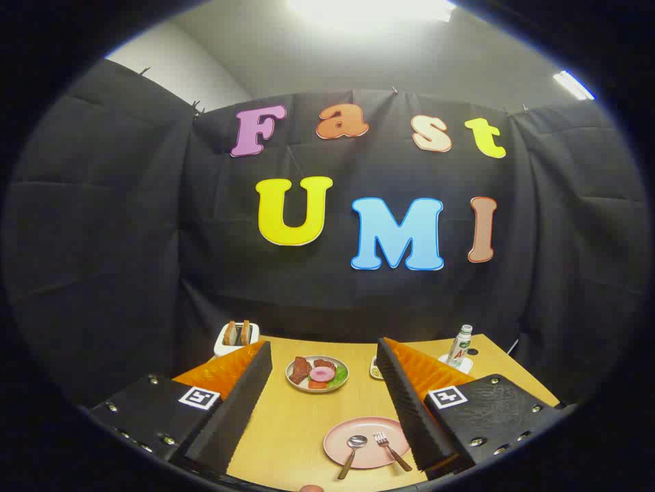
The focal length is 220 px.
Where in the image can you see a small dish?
(374, 369)

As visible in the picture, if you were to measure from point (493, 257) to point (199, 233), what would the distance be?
1266 millimetres

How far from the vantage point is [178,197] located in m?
0.804

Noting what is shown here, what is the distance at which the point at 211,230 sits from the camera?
829 mm

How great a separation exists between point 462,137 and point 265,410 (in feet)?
4.358

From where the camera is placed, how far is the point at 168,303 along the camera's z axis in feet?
2.417

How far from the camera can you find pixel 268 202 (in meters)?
0.807

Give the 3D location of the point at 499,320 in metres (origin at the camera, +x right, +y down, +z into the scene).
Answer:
(0.830, 0.397, 0.787)

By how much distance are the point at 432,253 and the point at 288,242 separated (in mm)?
546

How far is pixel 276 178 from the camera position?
806 millimetres

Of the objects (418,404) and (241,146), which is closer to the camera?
(418,404)

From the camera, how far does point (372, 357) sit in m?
0.722

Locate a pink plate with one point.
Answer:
[364,432]

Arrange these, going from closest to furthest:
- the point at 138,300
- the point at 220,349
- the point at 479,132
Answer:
the point at 220,349 → the point at 138,300 → the point at 479,132

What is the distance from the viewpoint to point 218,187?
82.1cm

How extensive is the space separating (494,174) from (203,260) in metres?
1.344

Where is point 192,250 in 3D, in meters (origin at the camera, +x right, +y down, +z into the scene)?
(-0.582, 0.016, 0.839)

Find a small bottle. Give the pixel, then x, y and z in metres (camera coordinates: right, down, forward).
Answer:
[461, 344], at (0.438, 0.362, 0.565)

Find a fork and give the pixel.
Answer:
[390, 447]

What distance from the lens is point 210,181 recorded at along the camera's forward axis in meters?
0.821

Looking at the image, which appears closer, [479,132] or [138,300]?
[138,300]
